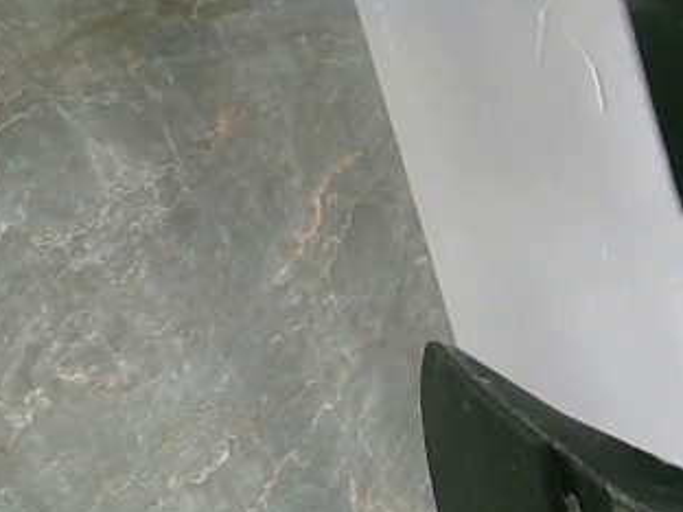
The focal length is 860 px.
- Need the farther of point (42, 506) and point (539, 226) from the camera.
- The farther one is point (539, 226).
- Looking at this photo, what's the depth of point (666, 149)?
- Looks like 273 millimeters.
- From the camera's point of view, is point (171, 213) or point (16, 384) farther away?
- I'd go with point (171, 213).
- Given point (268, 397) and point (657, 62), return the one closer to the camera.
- Point (657, 62) is in front.
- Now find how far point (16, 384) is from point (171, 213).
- 154 millimeters
